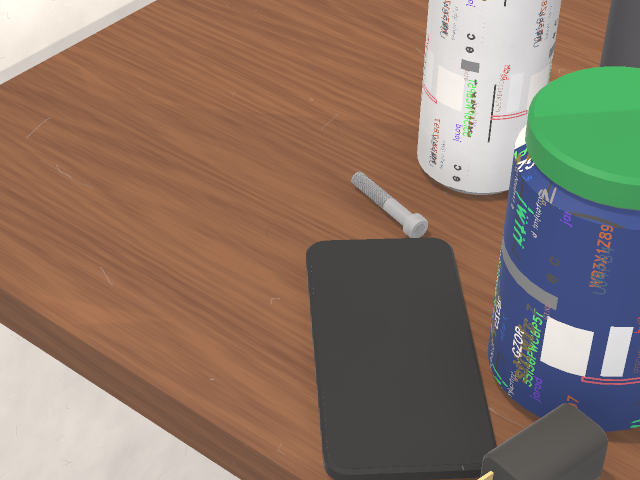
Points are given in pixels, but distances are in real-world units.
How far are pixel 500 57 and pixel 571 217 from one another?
161 millimetres

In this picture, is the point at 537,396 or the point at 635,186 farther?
the point at 537,396

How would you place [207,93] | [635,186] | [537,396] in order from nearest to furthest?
[635,186] < [537,396] < [207,93]

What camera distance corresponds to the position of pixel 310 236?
2.223 feet

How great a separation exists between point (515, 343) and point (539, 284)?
0.131 ft

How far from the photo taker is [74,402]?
103.4 centimetres

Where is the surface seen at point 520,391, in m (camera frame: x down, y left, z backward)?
(0.066, -0.087, -0.576)

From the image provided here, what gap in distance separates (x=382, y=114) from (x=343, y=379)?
22.4cm

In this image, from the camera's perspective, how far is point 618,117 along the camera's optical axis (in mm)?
521

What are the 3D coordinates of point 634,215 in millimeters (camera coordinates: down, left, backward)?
(-9, -118, -499)

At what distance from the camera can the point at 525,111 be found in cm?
67.2

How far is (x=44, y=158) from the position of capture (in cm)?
72.6

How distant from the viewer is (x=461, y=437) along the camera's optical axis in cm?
56.2

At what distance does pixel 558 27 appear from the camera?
84.4 cm

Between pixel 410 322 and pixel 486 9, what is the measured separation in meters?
0.153

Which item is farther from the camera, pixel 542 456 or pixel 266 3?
pixel 266 3

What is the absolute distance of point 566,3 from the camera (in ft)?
2.849
